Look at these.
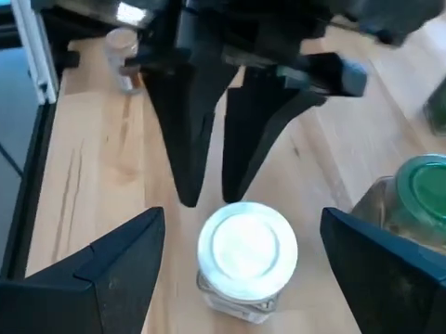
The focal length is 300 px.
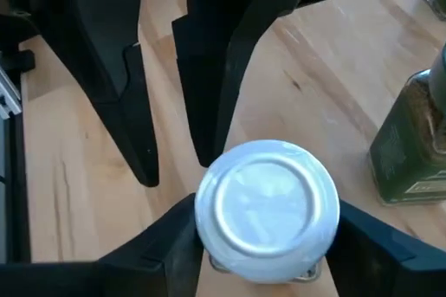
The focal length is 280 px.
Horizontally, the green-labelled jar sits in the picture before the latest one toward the right.
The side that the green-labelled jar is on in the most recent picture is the right.
